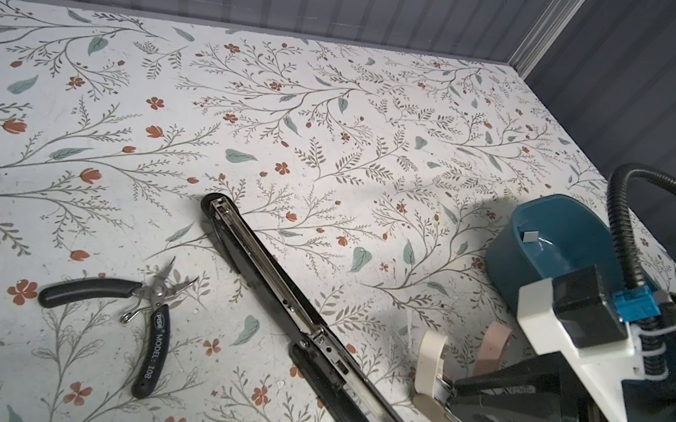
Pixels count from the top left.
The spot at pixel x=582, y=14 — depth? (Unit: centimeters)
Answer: Around 75 centimeters.
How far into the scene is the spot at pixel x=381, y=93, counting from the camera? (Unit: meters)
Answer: The camera is 0.56 meters from the spot at pixel x=381, y=93.
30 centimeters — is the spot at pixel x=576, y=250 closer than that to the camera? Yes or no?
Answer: No
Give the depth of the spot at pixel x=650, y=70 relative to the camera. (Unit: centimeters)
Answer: 66 centimeters, roughly.
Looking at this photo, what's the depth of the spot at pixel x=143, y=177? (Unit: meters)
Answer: I'd estimate 0.34 meters.
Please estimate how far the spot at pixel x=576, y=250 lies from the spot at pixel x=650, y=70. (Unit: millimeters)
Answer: Looks like 423 millimeters.
